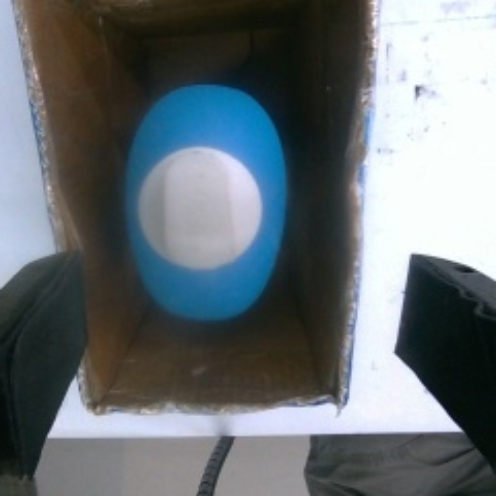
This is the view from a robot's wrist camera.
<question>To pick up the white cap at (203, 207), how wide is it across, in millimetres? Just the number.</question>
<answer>32</answer>
